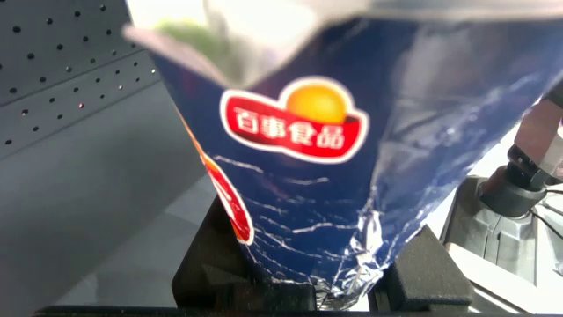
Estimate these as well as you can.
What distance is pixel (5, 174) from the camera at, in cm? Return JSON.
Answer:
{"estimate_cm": 26.9}
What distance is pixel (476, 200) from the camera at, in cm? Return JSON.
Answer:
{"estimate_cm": 49.8}
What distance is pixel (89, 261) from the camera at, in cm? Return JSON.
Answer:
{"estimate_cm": 24.5}
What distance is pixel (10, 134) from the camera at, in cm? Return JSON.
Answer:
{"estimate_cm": 27.1}
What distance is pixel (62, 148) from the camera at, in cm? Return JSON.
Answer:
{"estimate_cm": 30.0}
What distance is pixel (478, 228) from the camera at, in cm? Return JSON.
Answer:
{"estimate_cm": 45.8}
